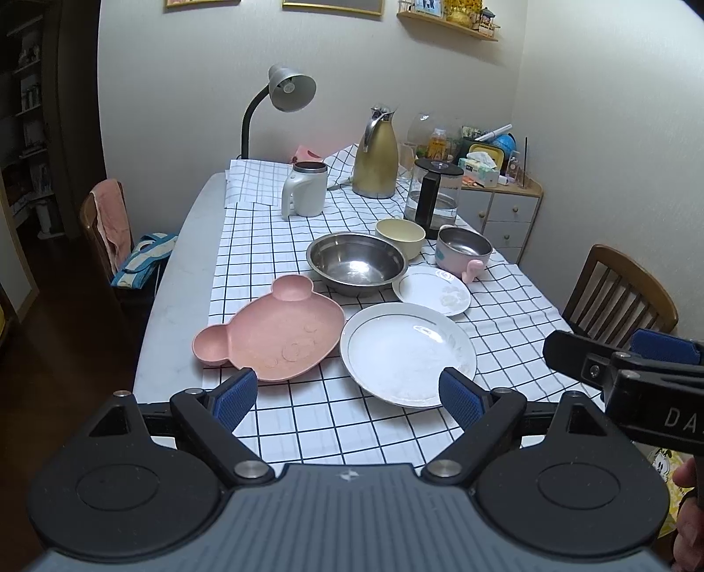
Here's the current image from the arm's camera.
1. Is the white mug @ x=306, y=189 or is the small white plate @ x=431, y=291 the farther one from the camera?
The more distant is the white mug.
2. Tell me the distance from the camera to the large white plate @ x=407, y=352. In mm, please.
The depth is 494 mm.
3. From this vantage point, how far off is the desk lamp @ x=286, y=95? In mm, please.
It's 840 mm away.
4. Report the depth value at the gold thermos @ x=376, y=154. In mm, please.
The gold thermos @ x=376, y=154 sits about 924 mm away.
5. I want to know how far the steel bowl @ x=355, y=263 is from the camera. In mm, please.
About 674 mm.
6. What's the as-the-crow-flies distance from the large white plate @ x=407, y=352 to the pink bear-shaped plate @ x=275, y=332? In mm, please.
It's about 205 mm.
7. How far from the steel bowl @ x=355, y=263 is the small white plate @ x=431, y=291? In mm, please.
They're about 164 mm apart.
